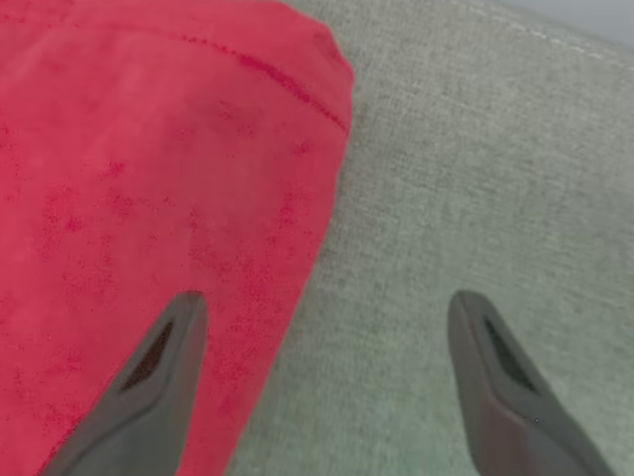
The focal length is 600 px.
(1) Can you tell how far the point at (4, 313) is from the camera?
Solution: Roughly 153 mm.
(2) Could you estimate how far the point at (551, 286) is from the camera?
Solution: Roughly 169 mm.
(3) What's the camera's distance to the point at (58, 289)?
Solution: Roughly 155 mm.
